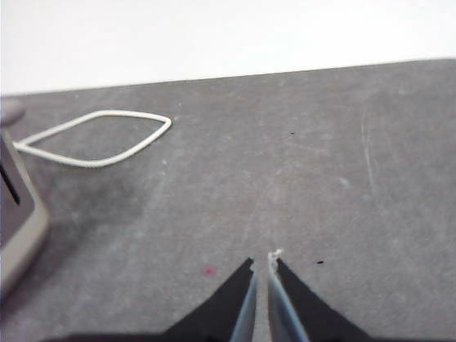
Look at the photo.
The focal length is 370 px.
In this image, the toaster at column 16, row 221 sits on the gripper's left.
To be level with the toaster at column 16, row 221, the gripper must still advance 13.7 centimeters.
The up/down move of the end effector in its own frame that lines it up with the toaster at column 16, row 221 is 4.7 centimeters down.
